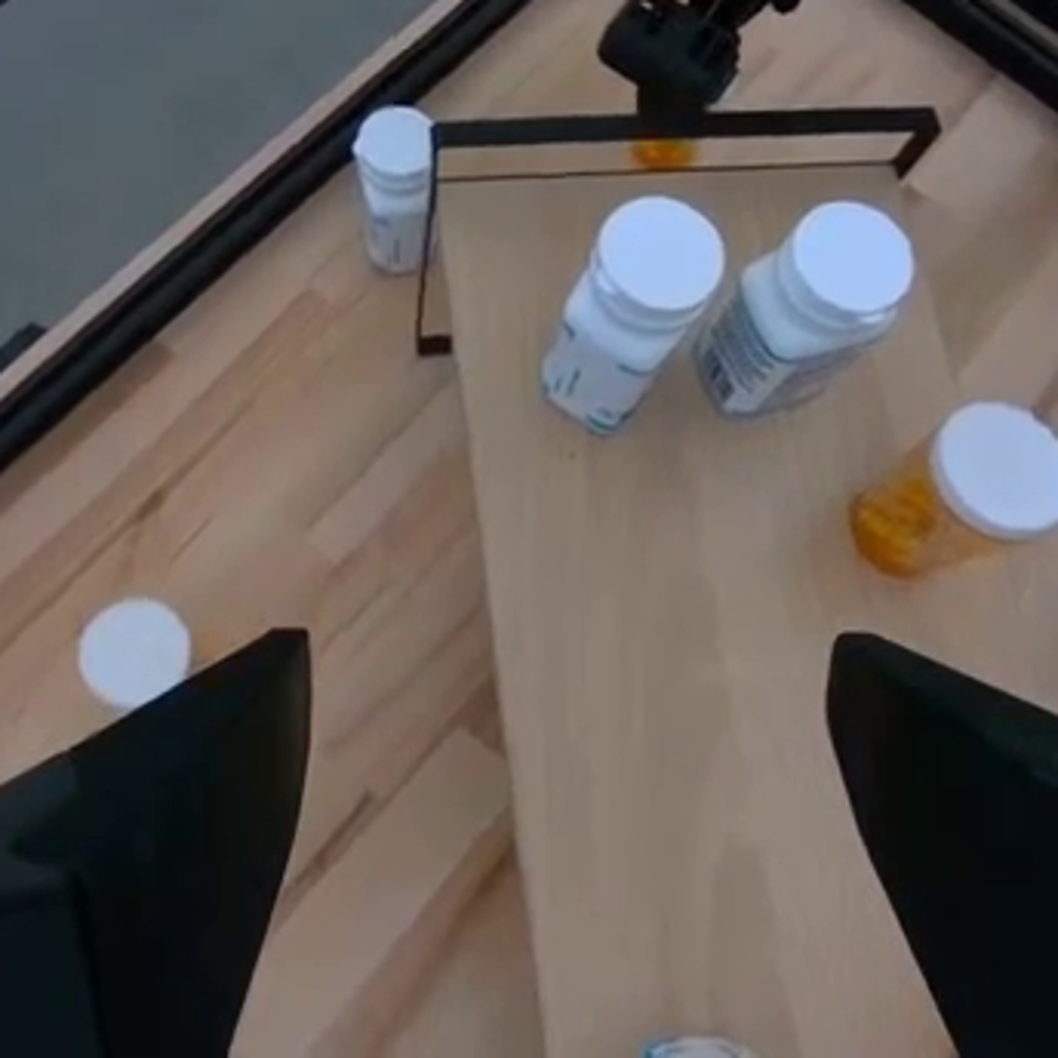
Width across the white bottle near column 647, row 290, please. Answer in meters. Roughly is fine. 0.04 meters
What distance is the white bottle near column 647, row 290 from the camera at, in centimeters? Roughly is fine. 30 centimeters
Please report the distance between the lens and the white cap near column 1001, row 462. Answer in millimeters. 307 millimeters
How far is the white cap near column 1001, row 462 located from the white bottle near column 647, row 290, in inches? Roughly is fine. 5 inches
